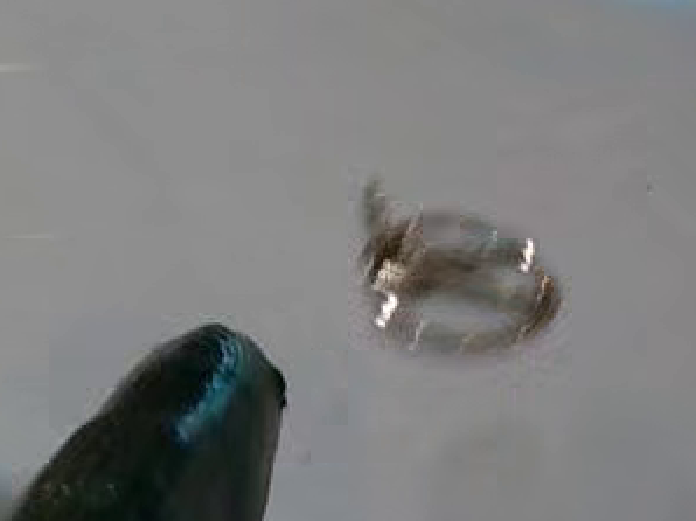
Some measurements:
[request] Which is the more faraway one, the point at (5,300) or the point at (325,185)?
[reply] Looks like the point at (325,185).
[request] Let me know the depth of the point at (307,162).
[reply] Depth: 11.2 inches.
[request] If you measured straight from the point at (669,185) to the point at (500,508) with a ruler, what would you get?
[reply] Roughly 5.9 inches.
[request] I'm trying to tell which is farther from the camera, the point at (500,508) or the point at (391,66).
[reply] The point at (391,66) is further away.
[request] Where along the depth axis is the point at (669,185), counting from the camera?
[reply] The point at (669,185) sits about 10.9 inches away.
